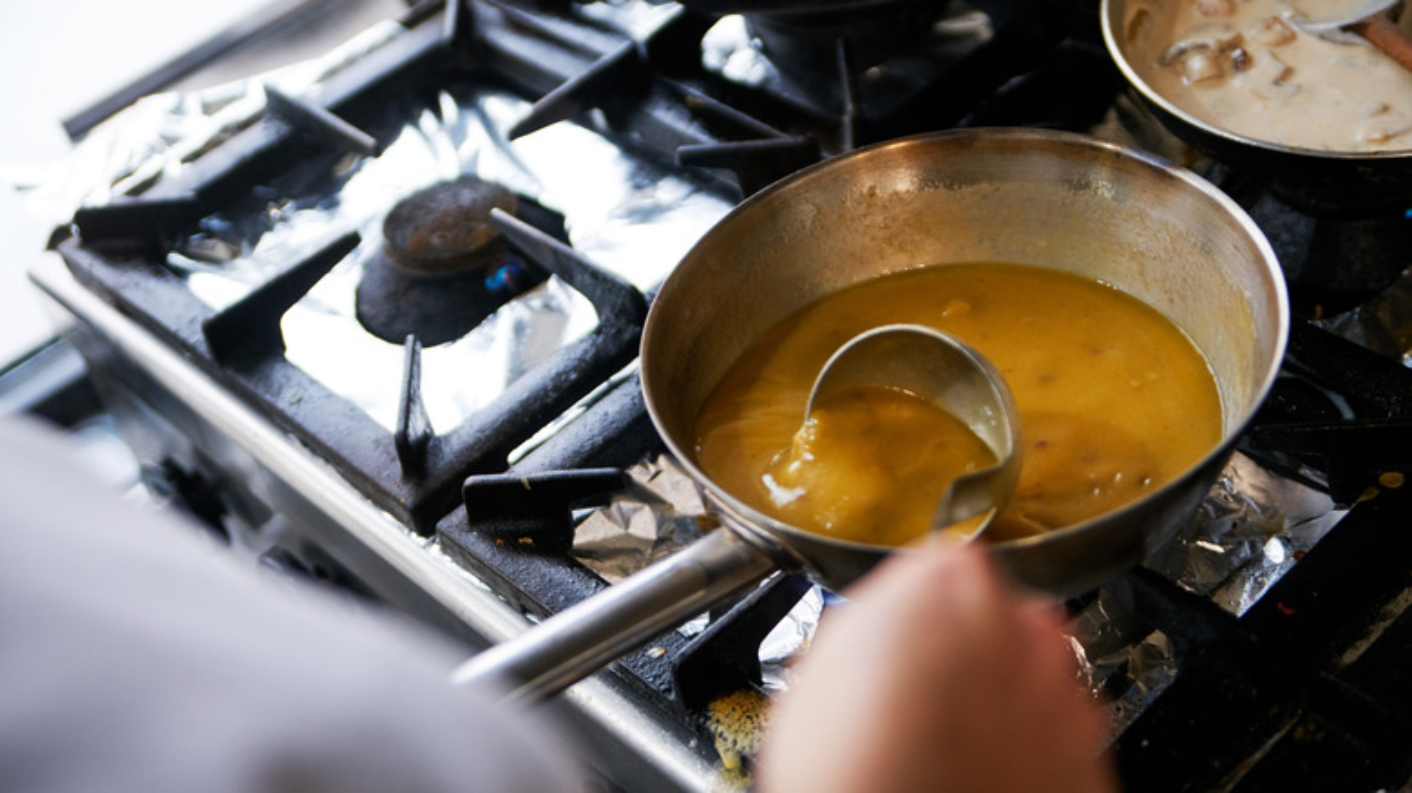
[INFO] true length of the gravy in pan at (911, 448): 21 cm
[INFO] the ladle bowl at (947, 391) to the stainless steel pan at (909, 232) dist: 12 cm
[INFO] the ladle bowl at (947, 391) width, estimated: 9 cm
